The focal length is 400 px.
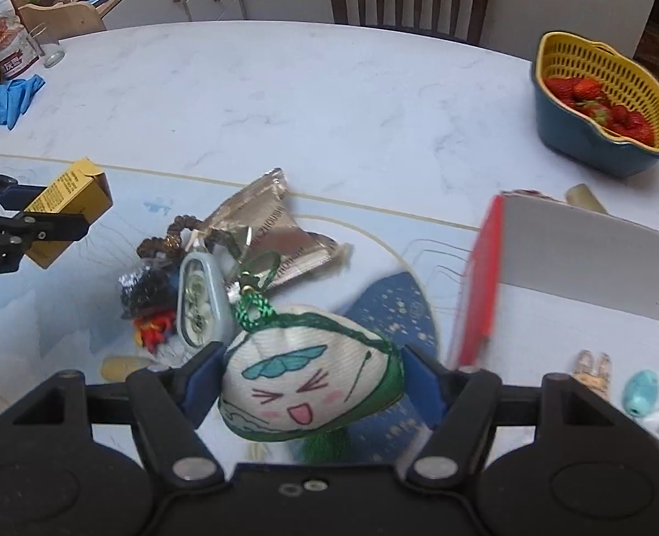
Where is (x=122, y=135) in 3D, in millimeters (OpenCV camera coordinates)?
(-261, -166, 449)

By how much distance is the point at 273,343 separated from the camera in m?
0.119

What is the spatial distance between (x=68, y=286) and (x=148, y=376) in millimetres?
350

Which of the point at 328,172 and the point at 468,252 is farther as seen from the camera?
the point at 328,172

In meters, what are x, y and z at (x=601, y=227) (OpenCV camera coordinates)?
(0.185, -0.026, 0.231)

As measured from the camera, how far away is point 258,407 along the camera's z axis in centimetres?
11.8

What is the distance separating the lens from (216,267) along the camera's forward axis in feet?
1.003

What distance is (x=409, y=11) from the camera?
3.300 ft

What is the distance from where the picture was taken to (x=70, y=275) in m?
0.362

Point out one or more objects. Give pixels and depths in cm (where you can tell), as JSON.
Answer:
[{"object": "red box", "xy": [477, 276]}, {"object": "foil snack bag", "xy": [271, 232], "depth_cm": 31.5}, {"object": "bead string", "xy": [169, 241]}, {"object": "small pale clock", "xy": [199, 293], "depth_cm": 30.8}]

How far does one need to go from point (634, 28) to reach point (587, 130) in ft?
3.458

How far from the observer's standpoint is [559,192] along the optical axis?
1.188 feet

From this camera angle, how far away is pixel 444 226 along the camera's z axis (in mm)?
355

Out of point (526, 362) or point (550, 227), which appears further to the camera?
point (526, 362)

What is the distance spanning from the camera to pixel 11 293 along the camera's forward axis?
358mm

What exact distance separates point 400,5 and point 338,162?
90.6cm

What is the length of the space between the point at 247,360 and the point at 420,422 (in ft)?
0.681

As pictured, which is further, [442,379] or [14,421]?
[442,379]
